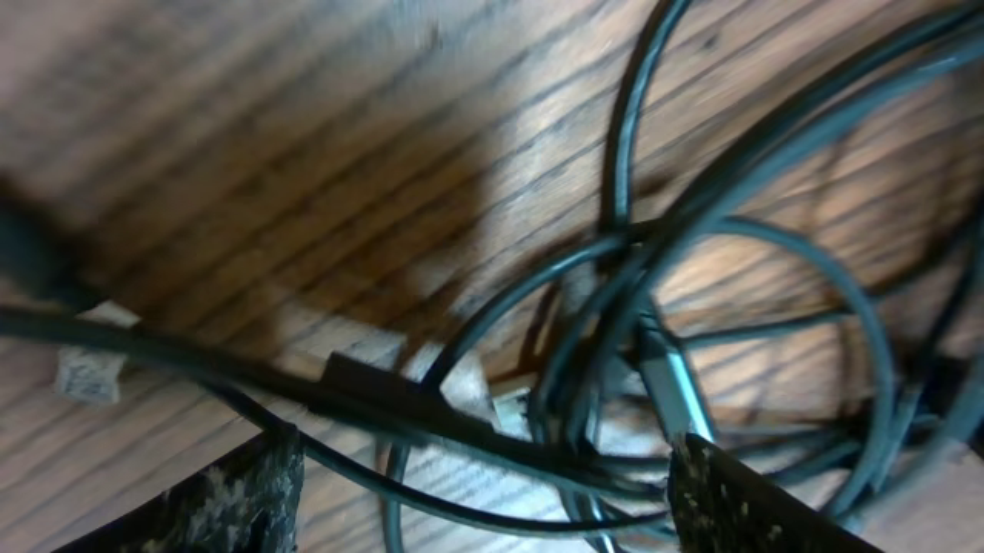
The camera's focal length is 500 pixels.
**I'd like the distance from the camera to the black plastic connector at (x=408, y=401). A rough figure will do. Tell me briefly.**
Close to 4 inches.

